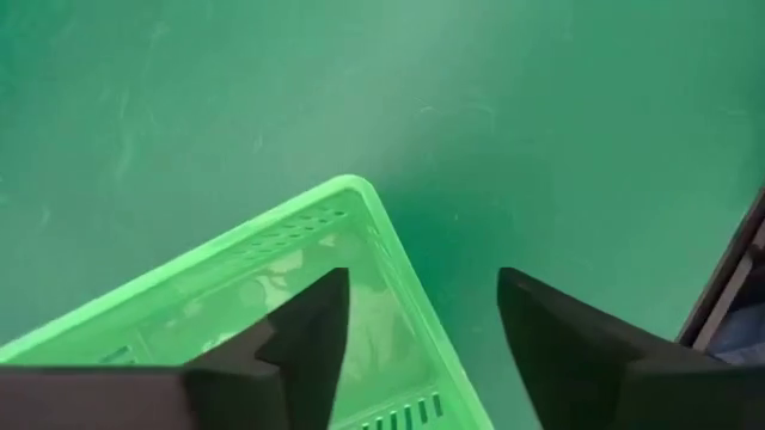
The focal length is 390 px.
From the tips of the fingers, how far is it to the green basket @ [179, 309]?
About 14.0 centimetres.

